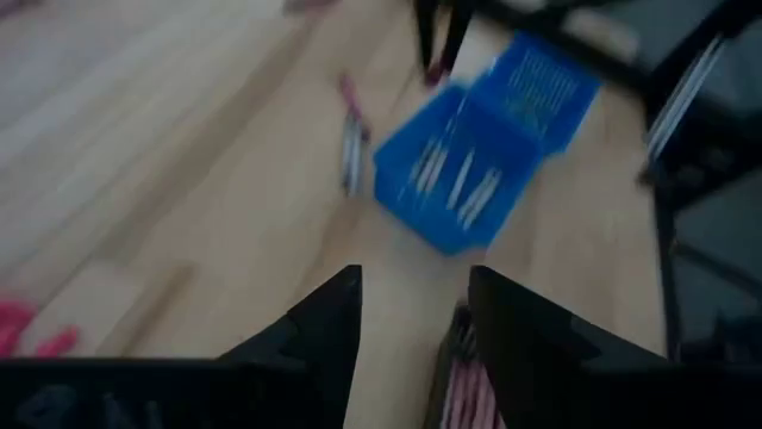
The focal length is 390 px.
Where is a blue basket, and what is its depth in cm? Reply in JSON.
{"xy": [480, 131], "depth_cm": 39.8}
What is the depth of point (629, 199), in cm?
45.8
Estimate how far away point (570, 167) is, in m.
0.458
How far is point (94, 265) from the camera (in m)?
0.261
